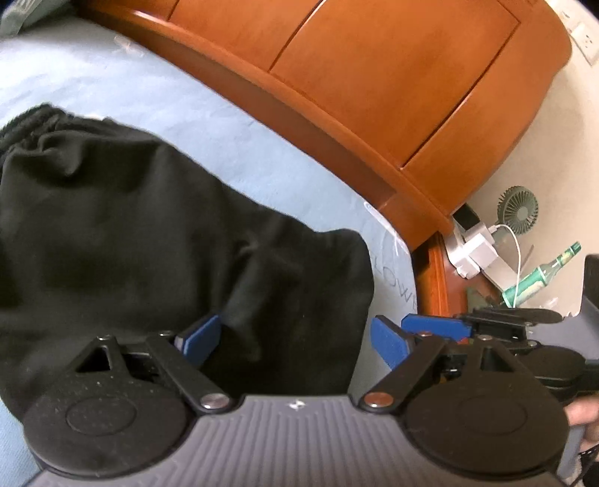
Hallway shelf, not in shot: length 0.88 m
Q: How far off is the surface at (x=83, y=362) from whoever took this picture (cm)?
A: The camera is 6.8 cm from the surface at (x=83, y=362).
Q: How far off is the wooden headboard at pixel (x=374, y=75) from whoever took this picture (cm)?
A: Close to 33.5 cm.
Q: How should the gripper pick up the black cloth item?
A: Pinch a raised fold, lift gently
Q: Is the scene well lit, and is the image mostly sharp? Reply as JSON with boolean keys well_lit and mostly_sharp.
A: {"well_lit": true, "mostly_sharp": true}
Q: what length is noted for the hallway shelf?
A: 0.88 m
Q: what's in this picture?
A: A black garment lies on a light blue bed in front of a wooden headboard, with a small fan, a white cable and a green bottle or tube off to the right, seen past black gripper parts with blue pads.
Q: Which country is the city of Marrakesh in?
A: Morocco
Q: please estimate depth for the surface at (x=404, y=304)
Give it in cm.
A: Its depth is about 33.2 cm.
